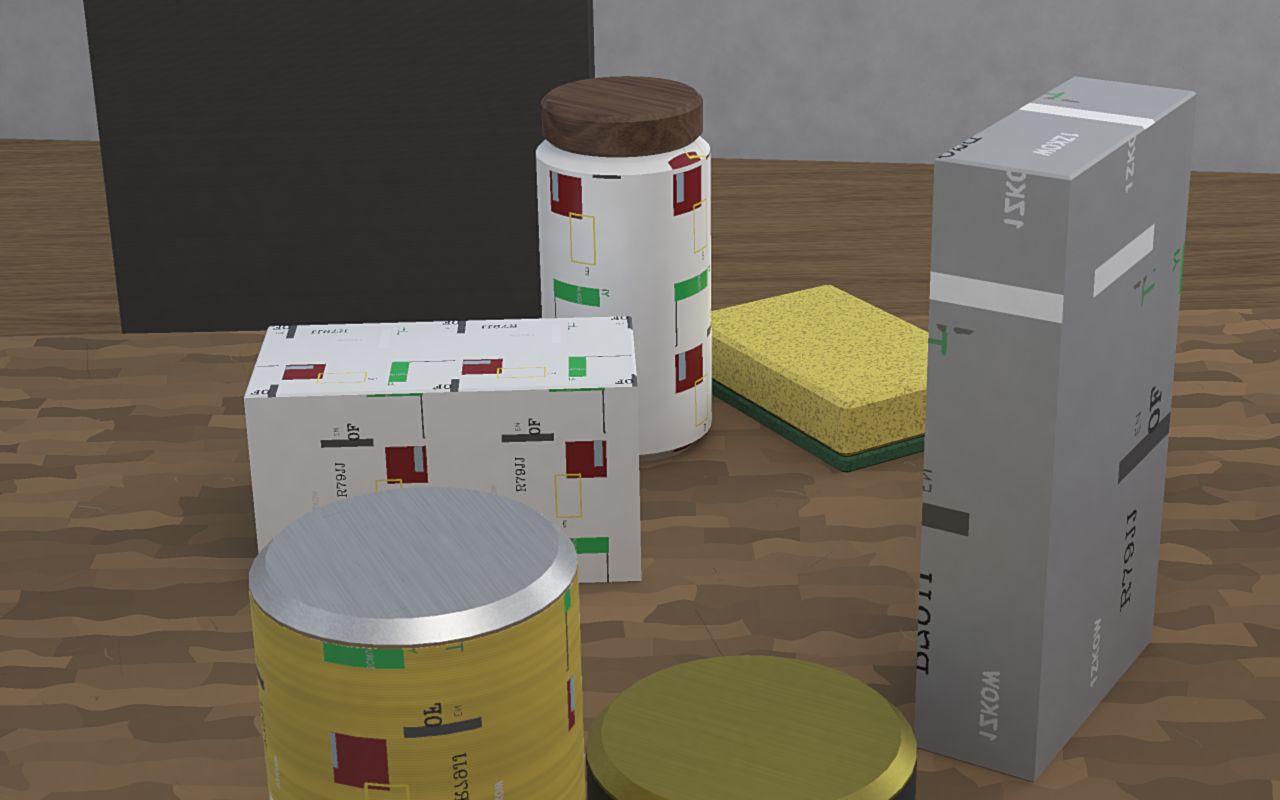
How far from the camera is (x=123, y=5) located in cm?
200.5

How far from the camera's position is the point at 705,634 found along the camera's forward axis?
68.1 centimetres

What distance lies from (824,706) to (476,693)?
0.13m

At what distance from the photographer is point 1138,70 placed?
3.89m

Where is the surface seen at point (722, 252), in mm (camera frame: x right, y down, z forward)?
(135, -241, 3577)

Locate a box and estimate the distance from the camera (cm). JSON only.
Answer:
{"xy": [1047, 415], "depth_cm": 55.8}

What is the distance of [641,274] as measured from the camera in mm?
766

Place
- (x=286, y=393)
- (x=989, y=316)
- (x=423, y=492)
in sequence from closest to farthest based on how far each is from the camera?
(x=423, y=492)
(x=989, y=316)
(x=286, y=393)

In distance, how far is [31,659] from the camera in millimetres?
674

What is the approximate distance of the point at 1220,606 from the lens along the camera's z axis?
0.69 m

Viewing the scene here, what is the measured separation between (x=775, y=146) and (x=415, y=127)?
2.06 m

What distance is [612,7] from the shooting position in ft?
13.12

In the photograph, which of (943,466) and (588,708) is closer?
(943,466)

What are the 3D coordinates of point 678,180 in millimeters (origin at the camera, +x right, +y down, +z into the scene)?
(13, -76, 759)

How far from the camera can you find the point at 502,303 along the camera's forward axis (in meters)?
2.12

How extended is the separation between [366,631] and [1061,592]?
212mm

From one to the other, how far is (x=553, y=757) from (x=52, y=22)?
3.93 meters

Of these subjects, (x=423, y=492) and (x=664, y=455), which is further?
(x=664, y=455)

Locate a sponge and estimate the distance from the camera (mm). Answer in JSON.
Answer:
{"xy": [825, 374], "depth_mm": 804}
